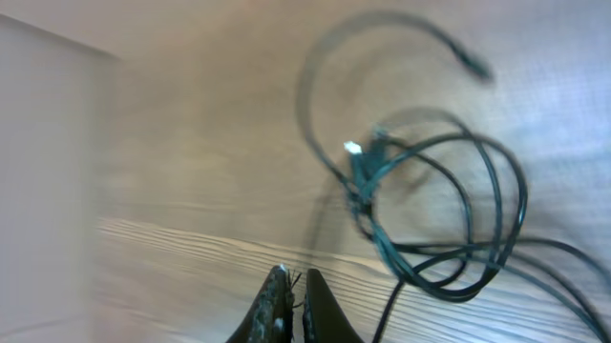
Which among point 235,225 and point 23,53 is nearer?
point 235,225

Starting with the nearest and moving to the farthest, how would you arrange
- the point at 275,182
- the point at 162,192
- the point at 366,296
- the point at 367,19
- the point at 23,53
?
the point at 366,296 → the point at 367,19 → the point at 275,182 → the point at 162,192 → the point at 23,53

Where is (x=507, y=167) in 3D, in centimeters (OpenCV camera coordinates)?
(16.5, -0.2, 24.8)

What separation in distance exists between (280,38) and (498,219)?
332 mm

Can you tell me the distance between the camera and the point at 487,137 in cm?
25.9

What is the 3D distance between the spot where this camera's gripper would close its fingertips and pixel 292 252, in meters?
0.290

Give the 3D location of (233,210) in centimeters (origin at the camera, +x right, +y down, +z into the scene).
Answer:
(-10.0, 5.8, 44.7)

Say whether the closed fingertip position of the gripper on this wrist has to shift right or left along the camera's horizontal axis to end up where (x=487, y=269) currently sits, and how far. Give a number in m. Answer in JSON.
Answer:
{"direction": "right", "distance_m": 0.151}

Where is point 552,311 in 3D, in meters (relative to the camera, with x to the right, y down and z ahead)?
(0.183, 0.104, 0.225)

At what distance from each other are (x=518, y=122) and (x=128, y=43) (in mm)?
720

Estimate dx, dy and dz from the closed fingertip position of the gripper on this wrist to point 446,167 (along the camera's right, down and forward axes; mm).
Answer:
(129, -37, 182)

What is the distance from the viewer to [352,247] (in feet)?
1.074

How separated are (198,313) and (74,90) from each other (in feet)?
1.983

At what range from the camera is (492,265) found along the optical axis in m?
0.250

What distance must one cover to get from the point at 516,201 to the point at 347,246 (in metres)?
0.161

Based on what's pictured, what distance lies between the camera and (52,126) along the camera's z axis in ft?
2.245

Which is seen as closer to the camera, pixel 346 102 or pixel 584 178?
pixel 584 178

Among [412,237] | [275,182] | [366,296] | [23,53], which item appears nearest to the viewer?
[412,237]

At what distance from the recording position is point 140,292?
59.8 cm

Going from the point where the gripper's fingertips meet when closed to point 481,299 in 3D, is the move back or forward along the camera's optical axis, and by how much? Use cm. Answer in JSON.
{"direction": "forward", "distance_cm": 15.8}

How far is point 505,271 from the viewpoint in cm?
24.4

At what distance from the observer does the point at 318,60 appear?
372 mm

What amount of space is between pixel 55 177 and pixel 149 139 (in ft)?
0.871

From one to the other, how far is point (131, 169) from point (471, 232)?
64.8 centimetres

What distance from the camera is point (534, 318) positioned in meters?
0.232

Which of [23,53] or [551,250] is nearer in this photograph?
[551,250]

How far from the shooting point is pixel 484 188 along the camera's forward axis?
0.845 ft
